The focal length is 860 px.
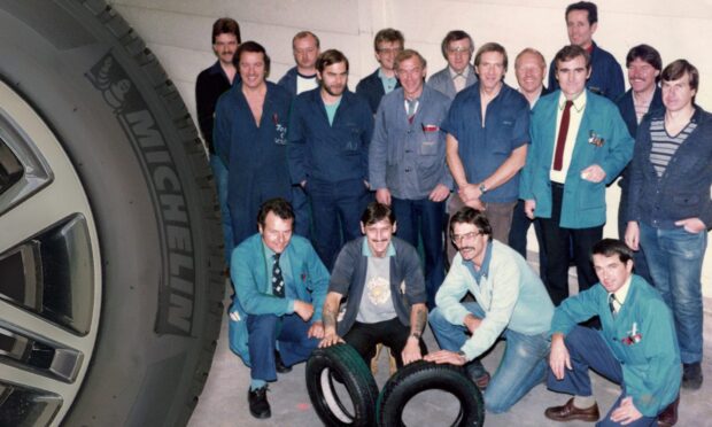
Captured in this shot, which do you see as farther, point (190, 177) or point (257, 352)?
point (257, 352)

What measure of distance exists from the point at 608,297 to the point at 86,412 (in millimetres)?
3402

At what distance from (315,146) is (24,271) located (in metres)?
4.58

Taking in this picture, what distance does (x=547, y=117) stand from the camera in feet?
16.4

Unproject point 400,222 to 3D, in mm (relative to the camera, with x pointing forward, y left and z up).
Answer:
(5645, -291, -57)

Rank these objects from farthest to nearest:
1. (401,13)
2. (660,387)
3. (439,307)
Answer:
(401,13)
(439,307)
(660,387)

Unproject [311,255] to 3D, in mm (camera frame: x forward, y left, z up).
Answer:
(4891, 252, -239)

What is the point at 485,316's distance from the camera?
4688mm

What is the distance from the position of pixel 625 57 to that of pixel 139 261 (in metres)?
4.70

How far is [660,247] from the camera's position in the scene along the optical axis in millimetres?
4633

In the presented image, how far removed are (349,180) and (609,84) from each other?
1.74 meters

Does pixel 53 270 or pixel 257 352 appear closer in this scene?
pixel 53 270

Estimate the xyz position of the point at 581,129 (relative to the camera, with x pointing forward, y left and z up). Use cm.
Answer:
(486, -128, 48)

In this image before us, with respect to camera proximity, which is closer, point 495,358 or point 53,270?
point 53,270

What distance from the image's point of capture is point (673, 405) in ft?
14.0

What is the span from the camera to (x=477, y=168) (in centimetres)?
527

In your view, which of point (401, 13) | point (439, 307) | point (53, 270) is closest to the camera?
point (53, 270)

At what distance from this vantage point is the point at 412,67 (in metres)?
5.29

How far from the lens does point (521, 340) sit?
458 cm

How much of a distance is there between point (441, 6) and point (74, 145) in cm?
527

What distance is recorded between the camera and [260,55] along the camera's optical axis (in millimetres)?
5621

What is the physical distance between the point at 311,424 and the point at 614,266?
1.73 m

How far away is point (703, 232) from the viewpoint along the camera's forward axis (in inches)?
179
